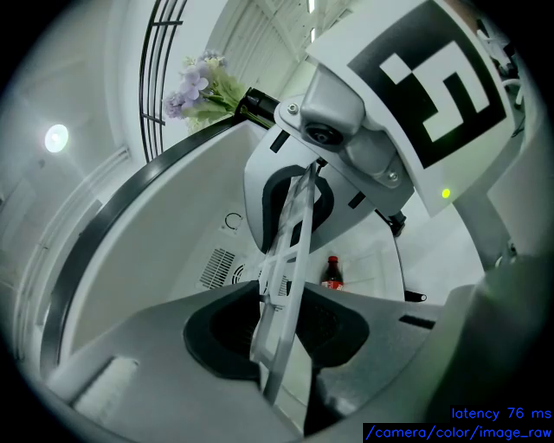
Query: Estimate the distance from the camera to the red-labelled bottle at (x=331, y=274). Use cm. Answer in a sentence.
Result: The photo places the red-labelled bottle at (x=331, y=274) at a depth of 33.6 centimetres.
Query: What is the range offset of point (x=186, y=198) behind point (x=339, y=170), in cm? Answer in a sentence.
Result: The camera's distance to point (x=186, y=198) is greater than its distance to point (x=339, y=170) by 4.0 centimetres.
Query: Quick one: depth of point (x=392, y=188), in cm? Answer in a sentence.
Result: Point (x=392, y=188) appears at a camera distance of 7.4 centimetres.
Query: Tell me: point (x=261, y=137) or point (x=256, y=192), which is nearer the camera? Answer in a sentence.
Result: In this photo, of point (x=261, y=137) and point (x=256, y=192), the one closer to the camera is point (x=256, y=192).
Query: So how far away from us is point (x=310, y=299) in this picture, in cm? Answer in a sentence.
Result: The photo places point (x=310, y=299) at a depth of 5.4 centimetres.
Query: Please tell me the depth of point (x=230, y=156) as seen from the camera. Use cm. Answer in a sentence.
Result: Along the camera's viewing axis, point (x=230, y=156) is 18.8 centimetres out.
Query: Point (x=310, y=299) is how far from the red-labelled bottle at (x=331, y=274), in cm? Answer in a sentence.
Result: A straight line from the red-labelled bottle at (x=331, y=274) to point (x=310, y=299) would be 33.6 centimetres long.
